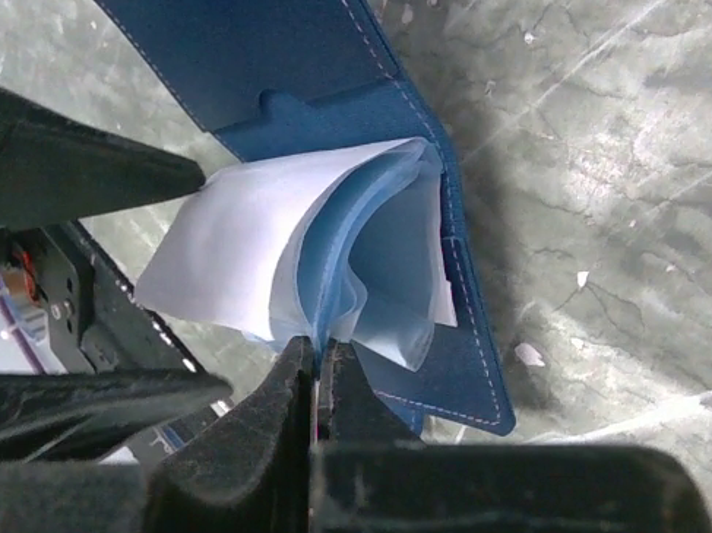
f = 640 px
Is it the case that pixel (x=176, y=110) lies farther from the camera than pixel (x=336, y=221)? Write 1 for yes and 0 for no.
1
What's the camera's distance to pixel (x=105, y=431) (m)?
0.166 m
Pixel (x=382, y=222) is how far from the camera (m)?
0.161 m
Pixel (x=537, y=32) is how far from the camera (m)?
0.145 m
Looking at this photo, what's the depth of pixel (x=642, y=51) (m)?
0.131 m
Please tell me the depth of pixel (x=573, y=227) as seen from the camera. (in m)
0.153 m
Please estimate how far pixel (x=642, y=51) lies from pixel (x=382, y=222). (in m)
0.069 m
